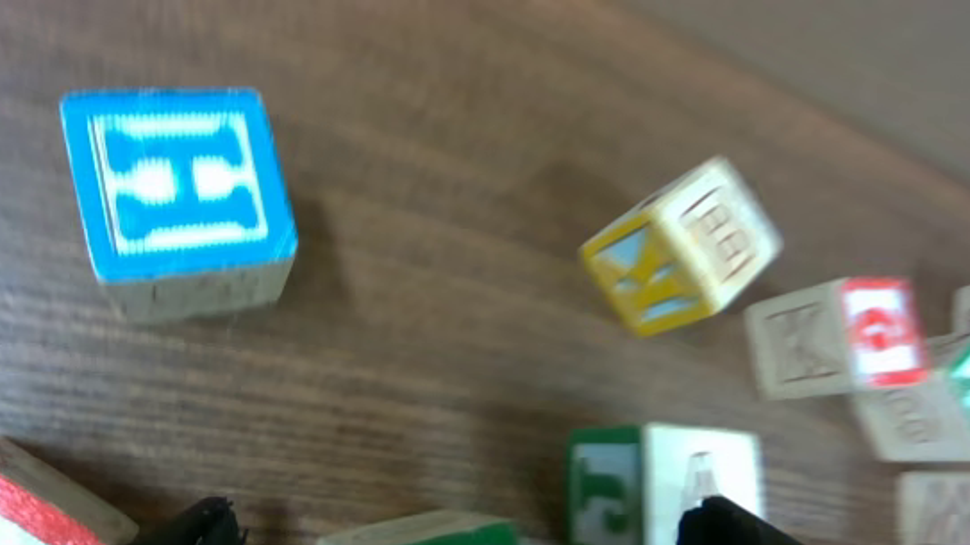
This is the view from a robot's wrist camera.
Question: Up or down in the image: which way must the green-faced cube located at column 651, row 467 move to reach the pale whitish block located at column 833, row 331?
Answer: Up

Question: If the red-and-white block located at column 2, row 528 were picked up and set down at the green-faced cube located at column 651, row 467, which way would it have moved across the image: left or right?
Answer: Right

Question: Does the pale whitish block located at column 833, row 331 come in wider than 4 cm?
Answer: No

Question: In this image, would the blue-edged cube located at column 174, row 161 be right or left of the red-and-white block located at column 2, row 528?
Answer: Right

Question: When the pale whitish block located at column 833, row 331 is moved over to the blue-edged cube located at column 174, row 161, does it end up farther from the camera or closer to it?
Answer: Closer

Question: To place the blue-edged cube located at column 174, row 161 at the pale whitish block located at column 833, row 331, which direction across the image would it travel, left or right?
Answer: Right

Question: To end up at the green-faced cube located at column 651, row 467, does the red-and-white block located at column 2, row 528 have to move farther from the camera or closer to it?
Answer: Farther

